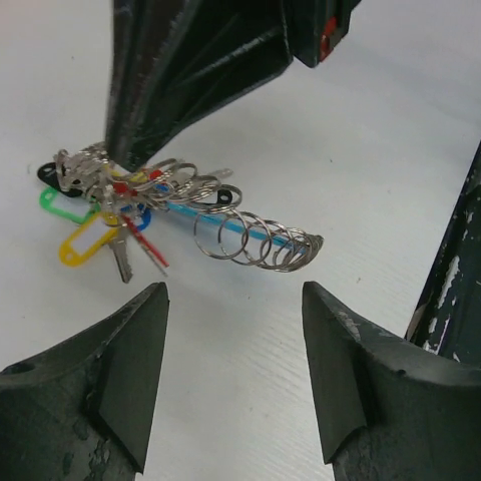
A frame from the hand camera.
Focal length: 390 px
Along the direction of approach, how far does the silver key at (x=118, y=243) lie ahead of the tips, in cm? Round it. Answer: Estimated 10 cm.
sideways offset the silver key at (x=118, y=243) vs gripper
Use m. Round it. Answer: Probably 0.08 m to the left.
